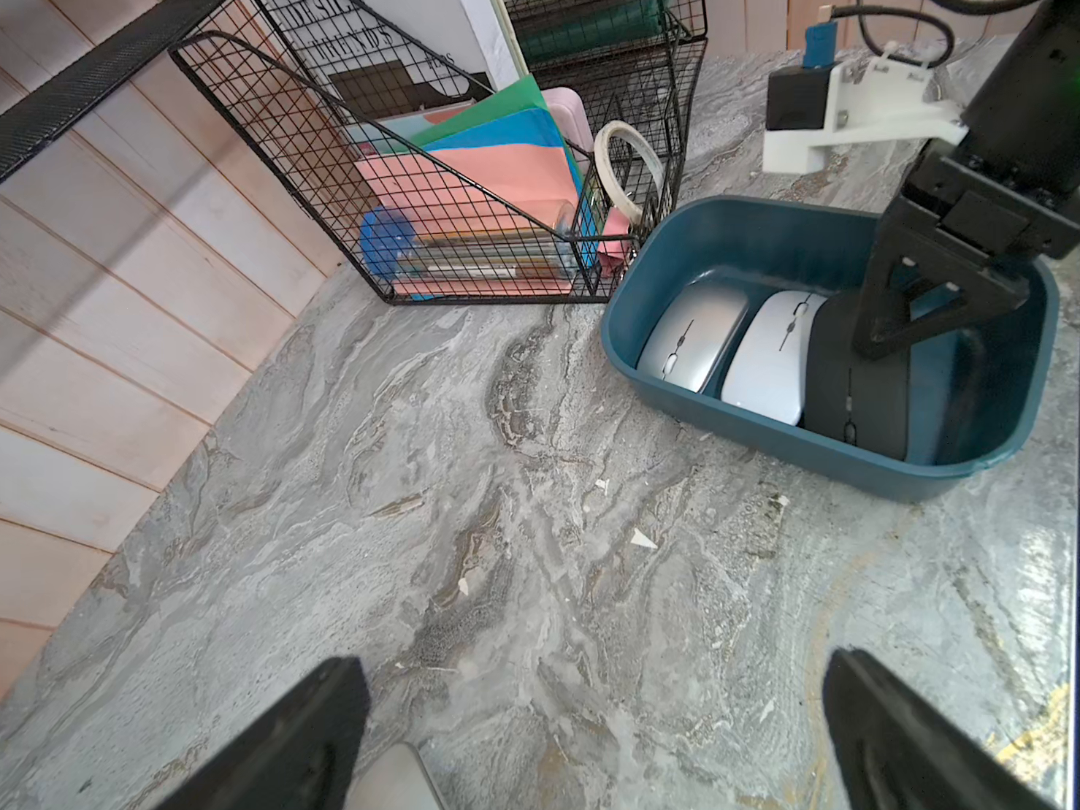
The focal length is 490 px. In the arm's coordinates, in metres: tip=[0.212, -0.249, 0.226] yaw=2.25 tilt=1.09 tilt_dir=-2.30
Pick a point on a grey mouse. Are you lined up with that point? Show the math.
Grey mouse: at (682, 353)
Spot straight below the gripper: (715, 717)
Gap right in the image ≈ 0.009 m (as if seen from straight overhead; perspective puts the point's pixel left of the landing spot)
Gap up in the image ≈ 0.210 m
Image right, in the arm's axes = (cos(yaw), sin(yaw)) = (cos(2.25), sin(2.25)) = (-0.628, 0.778)
Image up, in the arm's axes = (-sin(yaw), cos(yaw)) = (-0.778, -0.628)
Move = gap right × image right + gap up × image up = 0.009 × (-0.628, 0.778) + 0.210 × (-0.778, -0.628) = (-0.169, -0.125) m
Target = tip + move = (0.212, -0.249) + (-0.169, -0.125) = (0.043, -0.374) m
Distance to move = √((-0.169)² + (-0.125)²) = 0.210 m
Lined up (within 0.02 m)? 0.210 ≥ 0.02, so no
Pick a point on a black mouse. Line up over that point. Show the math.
Black mouse: at (857, 389)
Spot straight below the gripper: (715, 717)
Gap right in the image ≈ 0.113 m
Gap up in the image ≈ 0.163 m
Image right, in the arm's axes = (cos(yaw), sin(yaw)) = (cos(2.25), sin(2.25)) = (-0.628, 0.778)
Image up, in the arm's axes = (-sin(yaw), cos(yaw)) = (-0.778, -0.628)
Move = gap right × image right + gap up × image up = 0.113 × (-0.628, 0.778) + 0.163 × (-0.778, -0.628) = (-0.198, -0.014) m
Target = tip + move = (0.212, -0.249) + (-0.198, -0.014) = (0.014, -0.263) m
Distance to move = √((-0.198)² + (-0.014)²) = 0.198 m
Already lined up (within 0.02 m)? 0.198 ≥ 0.02, so no
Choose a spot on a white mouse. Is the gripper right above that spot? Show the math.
White mouse: at (764, 380)
Spot straight below the gripper: (715, 717)
Gap right in the image ≈ 0.060 m
Gap up in the image ≈ 0.178 m
Image right, in the arm's axes = (cos(yaw), sin(yaw)) = (cos(2.25), sin(2.25)) = (-0.628, 0.778)
Image up, in the arm's axes = (-sin(yaw), cos(yaw)) = (-0.778, -0.628)
Move = gap right × image right + gap up × image up = 0.060 × (-0.628, 0.778) + 0.178 × (-0.778, -0.628) = (-0.176, -0.065) m
Target = tip + move = (0.212, -0.249) + (-0.176, -0.065) = (0.036, -0.314) m
Distance to move = √((-0.176)² + (-0.065)²) = 0.188 m
Lined up (within 0.02 m)? 0.188 ≥ 0.02, so no
